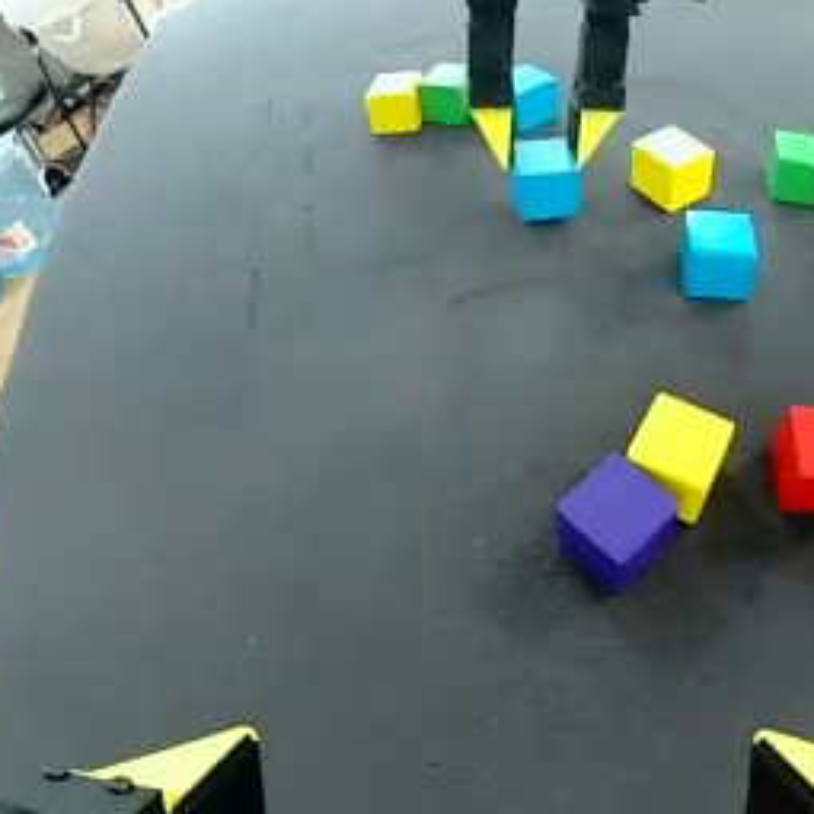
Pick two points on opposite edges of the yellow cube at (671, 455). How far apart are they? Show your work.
Physical size: about 3.2 cm
Endpoints: (632, 437), (716, 475)
Size in pixels = sqrt((716 - 632)^2 + (475 - 437)^2) = 92 px
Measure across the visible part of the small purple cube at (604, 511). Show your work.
Physical size: about 3.4 cm
Endpoints: (578, 487), (653, 556)
Size in pixels = sqrt((653 - 578)^2 + (556 - 487)^2) = 102 px
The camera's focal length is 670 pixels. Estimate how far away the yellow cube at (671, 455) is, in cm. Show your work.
Depth = focal length * physical size / size in pixels = 670 * 3.2 / 92 = 23.3 cm
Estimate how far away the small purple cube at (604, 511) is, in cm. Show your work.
Depth = focal length * physical size / size in pixels = 670 * 3.4 / 102 = 22.3 cm
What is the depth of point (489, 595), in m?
0.24
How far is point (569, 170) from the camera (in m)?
0.29
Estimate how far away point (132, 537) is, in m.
0.27
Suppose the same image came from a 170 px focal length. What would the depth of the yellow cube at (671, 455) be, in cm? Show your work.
Depth = focal length * physical size / size in pixels = 170 * 3.2 / 92 = 5.9 cm
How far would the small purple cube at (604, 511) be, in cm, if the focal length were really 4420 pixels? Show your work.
Depth = focal length * physical size / size in pixels = 4420 * 3.4 / 102 = 147.3 cm
